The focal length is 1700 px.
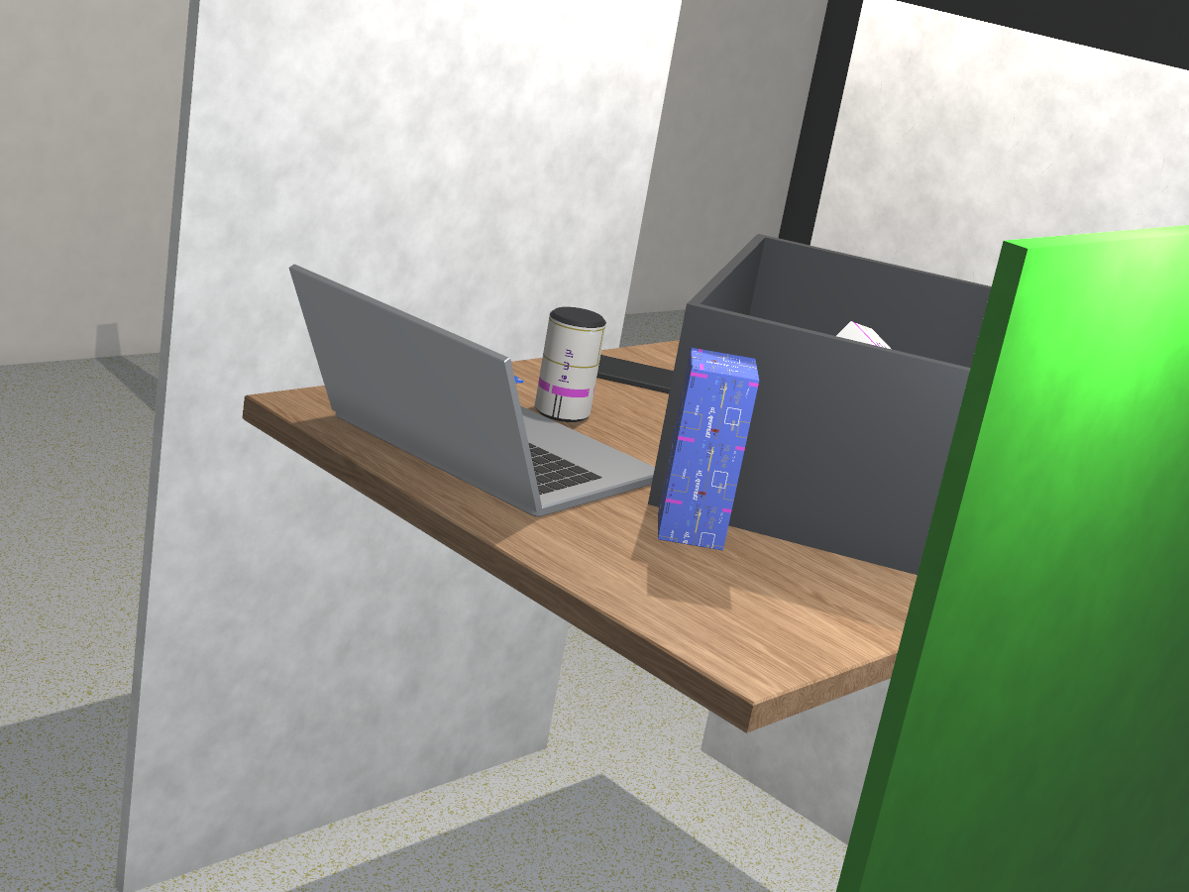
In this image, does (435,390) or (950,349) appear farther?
(950,349)

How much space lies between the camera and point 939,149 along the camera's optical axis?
92.63 inches

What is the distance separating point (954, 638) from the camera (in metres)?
1.296

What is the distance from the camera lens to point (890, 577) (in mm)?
1707

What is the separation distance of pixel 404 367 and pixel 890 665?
55.8cm

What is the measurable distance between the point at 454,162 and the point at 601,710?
1.112 metres

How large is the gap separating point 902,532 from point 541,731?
1146 millimetres

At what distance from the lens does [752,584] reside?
5.358 ft

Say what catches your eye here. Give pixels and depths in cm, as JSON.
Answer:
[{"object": "laptop", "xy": [452, 403], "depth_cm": 167.9}]

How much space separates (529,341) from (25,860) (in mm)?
969

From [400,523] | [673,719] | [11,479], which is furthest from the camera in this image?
[11,479]

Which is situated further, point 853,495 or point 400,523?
point 400,523

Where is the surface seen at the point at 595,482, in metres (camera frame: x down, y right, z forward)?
(0.038, 0.002, 1.782)

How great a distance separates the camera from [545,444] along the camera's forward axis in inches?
73.31

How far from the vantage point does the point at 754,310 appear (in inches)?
82.30

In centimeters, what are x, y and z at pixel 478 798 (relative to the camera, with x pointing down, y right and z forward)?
(53.4, -17.6, 257.9)

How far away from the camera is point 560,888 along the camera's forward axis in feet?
7.868

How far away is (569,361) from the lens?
76.70 inches
